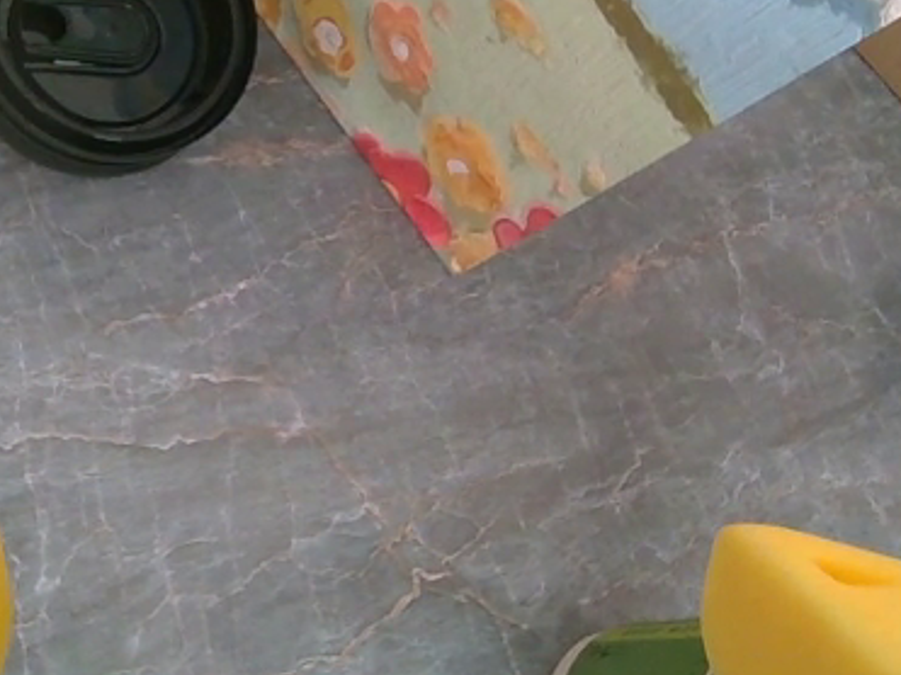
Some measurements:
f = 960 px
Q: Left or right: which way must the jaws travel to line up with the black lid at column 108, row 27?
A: left
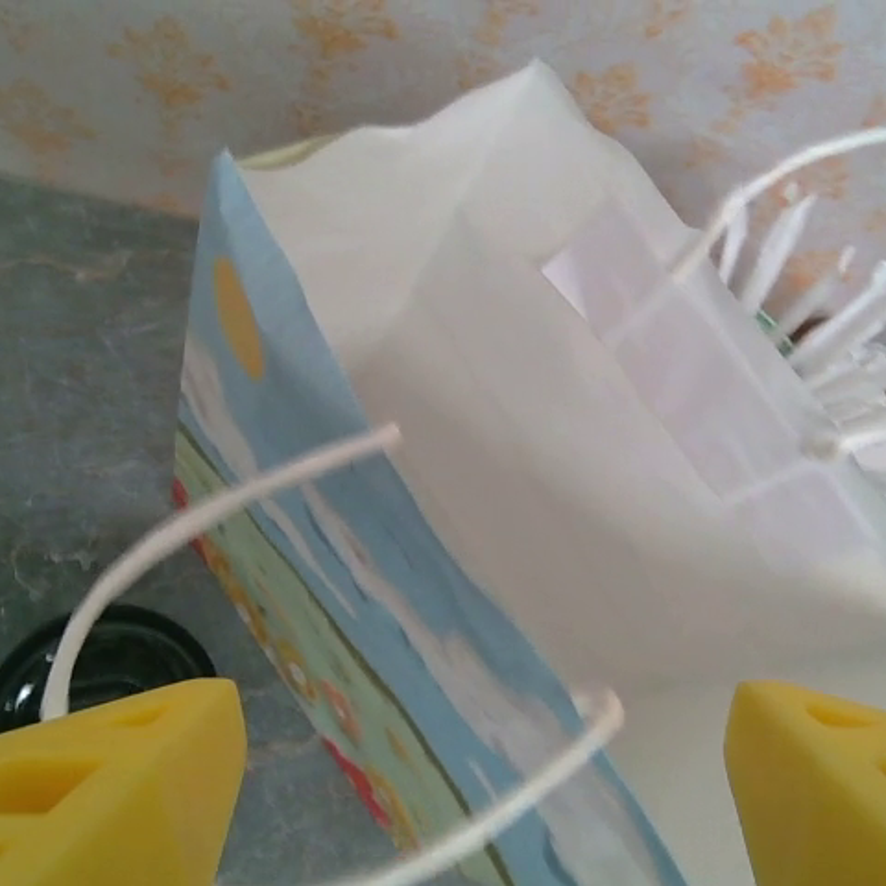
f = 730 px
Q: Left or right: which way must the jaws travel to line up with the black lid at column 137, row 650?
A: left
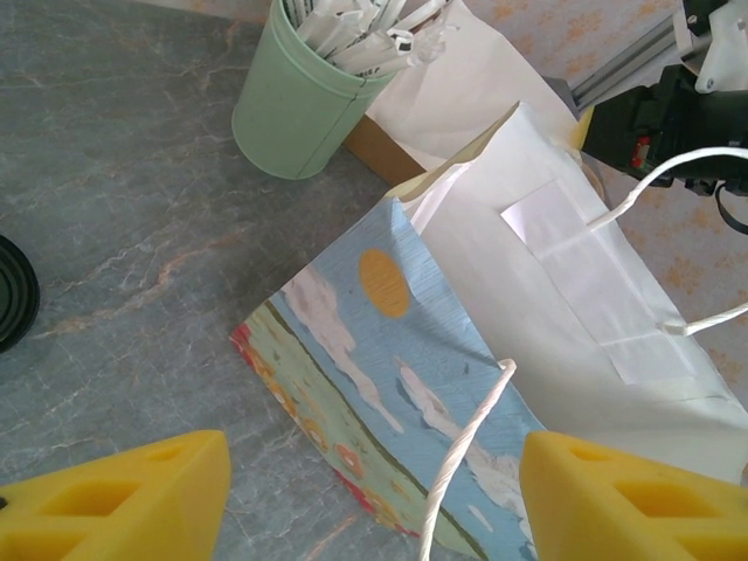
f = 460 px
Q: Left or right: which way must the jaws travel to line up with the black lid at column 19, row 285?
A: left
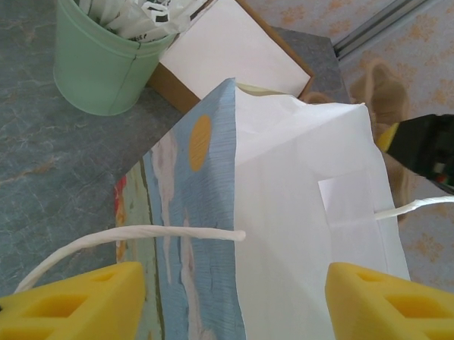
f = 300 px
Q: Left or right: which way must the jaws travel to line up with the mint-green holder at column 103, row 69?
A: left
